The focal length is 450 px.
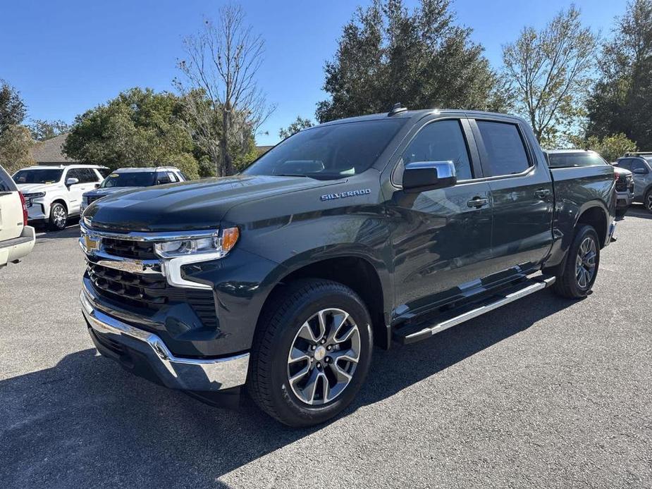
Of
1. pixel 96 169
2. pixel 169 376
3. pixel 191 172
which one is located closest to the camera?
pixel 169 376

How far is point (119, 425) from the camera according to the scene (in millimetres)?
2844

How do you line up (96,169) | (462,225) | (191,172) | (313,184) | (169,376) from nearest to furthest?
(169,376)
(313,184)
(462,225)
(96,169)
(191,172)

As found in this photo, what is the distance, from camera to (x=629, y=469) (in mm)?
2385

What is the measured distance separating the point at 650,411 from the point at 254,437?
258 centimetres

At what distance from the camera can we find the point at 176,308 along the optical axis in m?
2.38

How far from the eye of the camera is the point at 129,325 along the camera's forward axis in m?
2.55

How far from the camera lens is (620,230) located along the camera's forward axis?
10.8 meters

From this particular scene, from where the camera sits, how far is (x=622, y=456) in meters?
2.49

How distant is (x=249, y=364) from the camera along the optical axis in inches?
99.0

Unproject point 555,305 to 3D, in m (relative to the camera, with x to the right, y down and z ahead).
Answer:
(2.62, 0.69, 5.12)

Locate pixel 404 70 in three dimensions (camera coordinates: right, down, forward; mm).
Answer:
(3535, -7850, 20328)

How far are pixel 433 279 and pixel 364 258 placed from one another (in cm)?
73

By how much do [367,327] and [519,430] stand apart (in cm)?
111

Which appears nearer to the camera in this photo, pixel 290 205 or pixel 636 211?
pixel 290 205

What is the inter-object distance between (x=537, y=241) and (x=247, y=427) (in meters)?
3.21

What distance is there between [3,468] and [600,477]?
10.4 ft

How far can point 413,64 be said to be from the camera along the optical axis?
792 inches

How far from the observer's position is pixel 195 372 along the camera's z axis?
2.35 meters

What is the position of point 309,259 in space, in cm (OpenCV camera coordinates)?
(-9, 9, 262)

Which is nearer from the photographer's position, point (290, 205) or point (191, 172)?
point (290, 205)

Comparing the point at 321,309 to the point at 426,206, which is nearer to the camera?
the point at 321,309

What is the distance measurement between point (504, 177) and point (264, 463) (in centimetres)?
304
